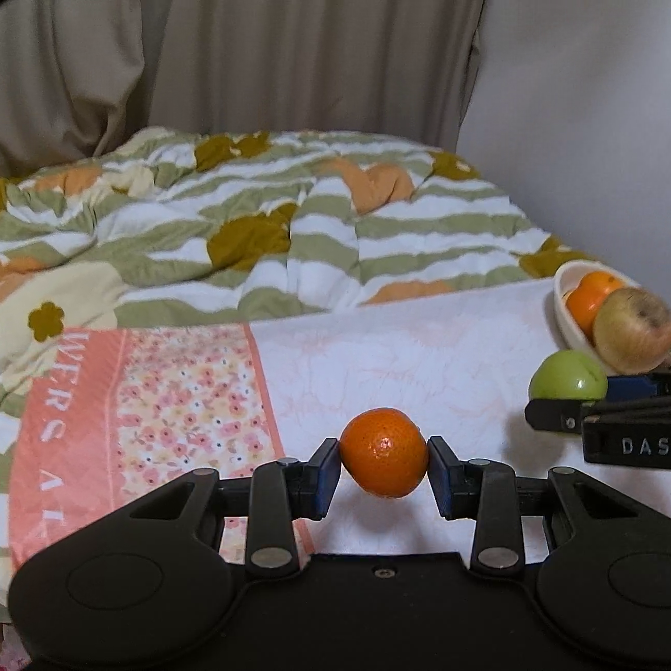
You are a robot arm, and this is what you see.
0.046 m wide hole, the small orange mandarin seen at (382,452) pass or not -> Yep.
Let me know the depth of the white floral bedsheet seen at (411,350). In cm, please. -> The depth is 30.0 cm.
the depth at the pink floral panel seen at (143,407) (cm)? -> About 22.1 cm from the camera.
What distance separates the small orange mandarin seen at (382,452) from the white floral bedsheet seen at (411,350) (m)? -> They're about 0.172 m apart.
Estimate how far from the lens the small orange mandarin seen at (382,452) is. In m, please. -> It's roughly 0.134 m from the lens.
